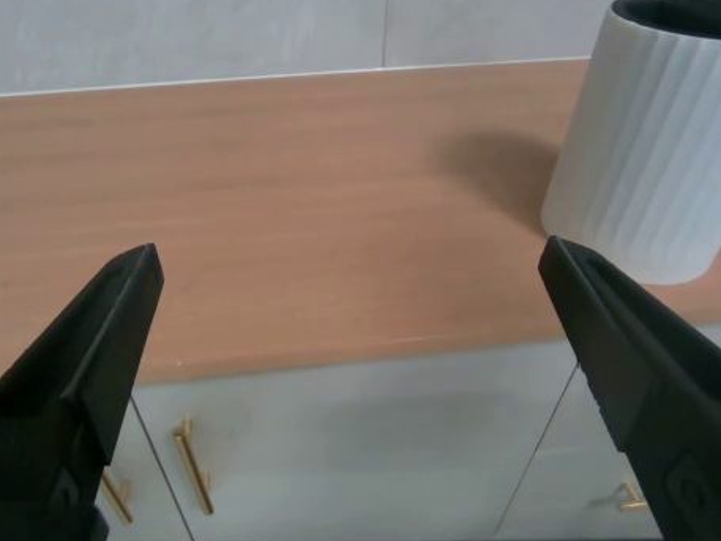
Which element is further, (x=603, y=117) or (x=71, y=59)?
(x=71, y=59)

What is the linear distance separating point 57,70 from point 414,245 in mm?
637

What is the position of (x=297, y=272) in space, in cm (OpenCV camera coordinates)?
(-5.6, 0.2, 44.1)

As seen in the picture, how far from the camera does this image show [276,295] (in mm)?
416

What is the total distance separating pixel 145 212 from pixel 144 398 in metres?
0.21

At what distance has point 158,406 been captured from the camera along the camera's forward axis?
378 millimetres

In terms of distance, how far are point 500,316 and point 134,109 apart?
590 millimetres

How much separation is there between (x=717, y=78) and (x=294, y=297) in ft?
1.07

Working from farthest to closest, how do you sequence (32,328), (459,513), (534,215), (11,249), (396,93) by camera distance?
1. (396,93)
2. (459,513)
3. (534,215)
4. (11,249)
5. (32,328)

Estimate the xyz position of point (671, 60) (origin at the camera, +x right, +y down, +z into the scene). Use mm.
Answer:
(203, -137, 352)

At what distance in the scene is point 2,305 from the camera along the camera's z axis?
0.39 meters

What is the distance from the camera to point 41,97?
741mm

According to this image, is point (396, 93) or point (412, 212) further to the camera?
point (396, 93)

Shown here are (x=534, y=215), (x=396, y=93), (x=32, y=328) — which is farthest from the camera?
(x=396, y=93)

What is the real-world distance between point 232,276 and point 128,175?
230 millimetres

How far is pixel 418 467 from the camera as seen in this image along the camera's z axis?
547 millimetres

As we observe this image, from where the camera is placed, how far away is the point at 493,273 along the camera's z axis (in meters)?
0.45

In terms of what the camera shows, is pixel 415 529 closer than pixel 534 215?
No

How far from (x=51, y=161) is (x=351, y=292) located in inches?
16.62

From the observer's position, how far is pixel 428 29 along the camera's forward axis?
832 millimetres

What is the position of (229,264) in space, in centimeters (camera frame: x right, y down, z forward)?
(-11.7, -0.5, 44.5)

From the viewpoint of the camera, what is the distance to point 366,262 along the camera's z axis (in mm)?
457

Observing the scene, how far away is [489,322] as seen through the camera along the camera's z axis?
0.41 metres
